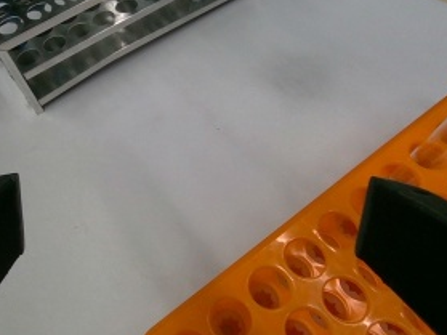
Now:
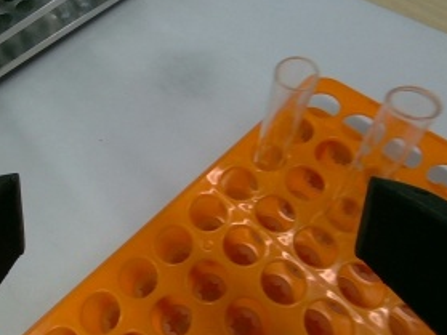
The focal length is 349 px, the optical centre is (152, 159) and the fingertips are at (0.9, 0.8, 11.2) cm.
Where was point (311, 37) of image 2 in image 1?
[430, 51]
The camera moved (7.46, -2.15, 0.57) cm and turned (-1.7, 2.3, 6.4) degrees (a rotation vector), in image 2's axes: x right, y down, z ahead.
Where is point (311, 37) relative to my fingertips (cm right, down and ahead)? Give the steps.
Same point in image 1: (430, 51)
Lens distortion: small
Corrected for the turn = (430, 51) rotated by (1.7, -2.3, -6.4) degrees = (397, 14)
Disparity in x = 397 - 311 = 86 px
Pixels from centre = 397 - 152 = 245 px
Depth = (focal length × move right - pixels from centre × move ahead) / disparity = (349 × 7.46 - 245 × 0.57) / 86 = (2603.54 - 139.65) / 86 = 2463.89 / 86 = 28.6 cm
Right of the camera ≈ 13.2 cm
Down from the camera ≈ -10.1 cm
Offset = (right, down, depth) - fingertips = (13.2, -10.1, 28.6) - (0.9, 0.8, 11.2) = (12.3, -10.9, 17.4) cm
Between the fingers? no
